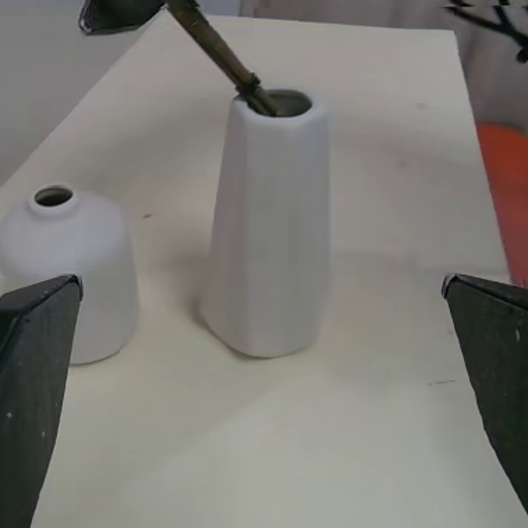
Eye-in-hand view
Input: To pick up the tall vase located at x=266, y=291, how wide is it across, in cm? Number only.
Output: 5.9
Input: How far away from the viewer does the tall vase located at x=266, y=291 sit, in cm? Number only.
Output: 28.4
